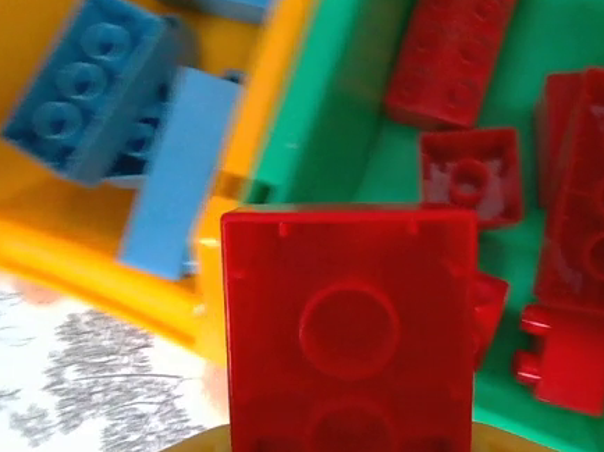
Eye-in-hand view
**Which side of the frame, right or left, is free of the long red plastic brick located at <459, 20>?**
left

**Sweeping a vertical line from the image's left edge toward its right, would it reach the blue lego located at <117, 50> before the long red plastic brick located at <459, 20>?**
yes

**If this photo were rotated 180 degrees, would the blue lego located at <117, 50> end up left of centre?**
no

